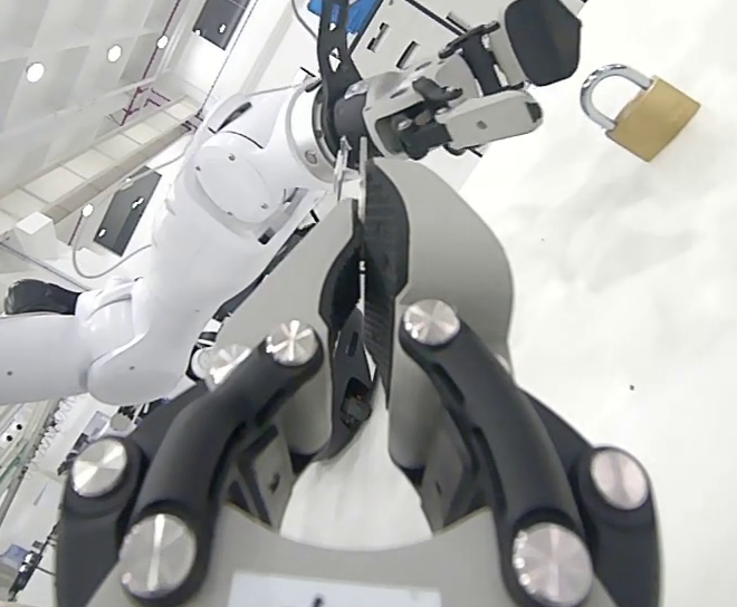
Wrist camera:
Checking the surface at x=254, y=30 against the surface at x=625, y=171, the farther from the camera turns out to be the surface at x=254, y=30.
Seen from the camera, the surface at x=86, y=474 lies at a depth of 7.3 centimeters.
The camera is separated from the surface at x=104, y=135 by 580.7 centimeters.
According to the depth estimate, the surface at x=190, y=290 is 46.9 centimeters from the camera.
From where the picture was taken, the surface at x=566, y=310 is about 34.3 centimeters away.
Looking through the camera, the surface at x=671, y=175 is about 30.1 centimeters away.
